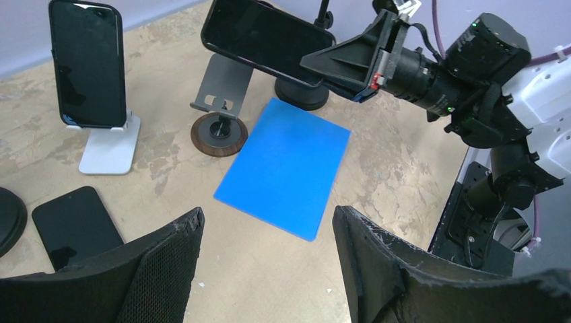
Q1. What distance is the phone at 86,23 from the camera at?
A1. Around 34.3 centimeters

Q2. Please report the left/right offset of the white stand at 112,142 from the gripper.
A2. 25.8 centimeters left

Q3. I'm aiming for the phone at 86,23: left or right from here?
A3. Left

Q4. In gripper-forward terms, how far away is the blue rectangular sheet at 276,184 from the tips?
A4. Around 20.2 centimeters

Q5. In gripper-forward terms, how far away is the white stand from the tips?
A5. Around 23.2 centimeters

